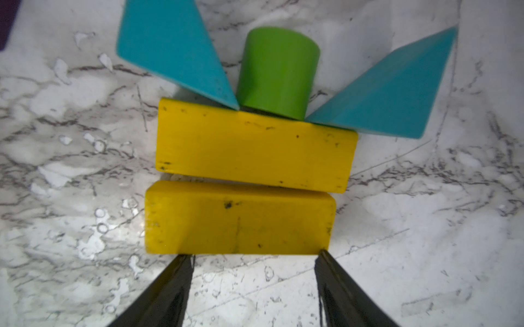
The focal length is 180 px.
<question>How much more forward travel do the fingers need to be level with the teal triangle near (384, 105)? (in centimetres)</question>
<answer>0.9</answer>
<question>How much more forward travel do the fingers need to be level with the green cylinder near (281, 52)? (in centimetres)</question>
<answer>2.2</answer>
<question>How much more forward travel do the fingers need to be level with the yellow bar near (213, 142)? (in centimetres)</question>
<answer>1.1</answer>
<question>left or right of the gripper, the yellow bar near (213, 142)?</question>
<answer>left</answer>
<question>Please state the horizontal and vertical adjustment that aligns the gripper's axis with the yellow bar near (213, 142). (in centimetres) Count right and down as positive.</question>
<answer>-1.9, -5.9</answer>
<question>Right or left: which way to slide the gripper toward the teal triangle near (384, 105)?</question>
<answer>right</answer>
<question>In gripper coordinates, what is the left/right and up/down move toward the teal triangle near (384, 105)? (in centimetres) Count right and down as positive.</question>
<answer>4.8, -7.4</answer>
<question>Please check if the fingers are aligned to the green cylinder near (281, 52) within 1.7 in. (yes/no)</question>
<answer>no</answer>
